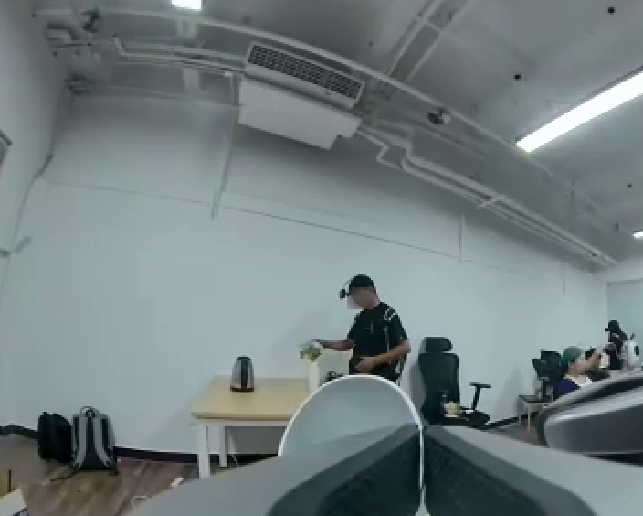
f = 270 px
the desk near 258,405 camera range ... 1.45 metres
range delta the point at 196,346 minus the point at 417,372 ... -0.33 metres
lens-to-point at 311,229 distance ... 2.65 metres
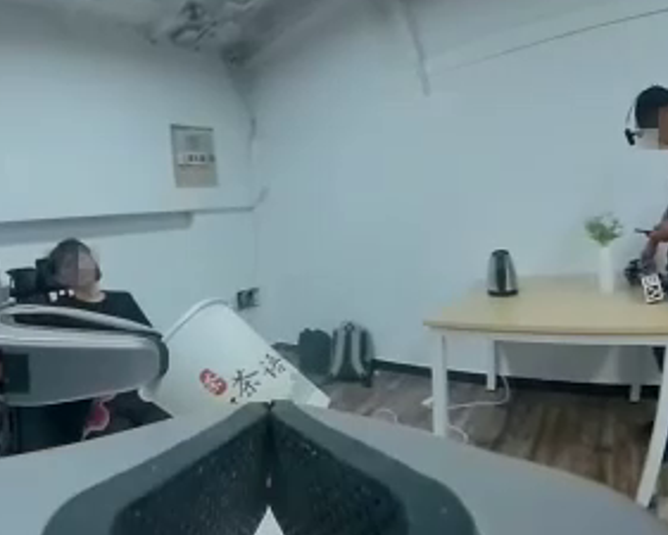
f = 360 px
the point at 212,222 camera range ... 3.07 metres
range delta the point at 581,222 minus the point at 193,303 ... -0.96 metres
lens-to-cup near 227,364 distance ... 0.18 metres
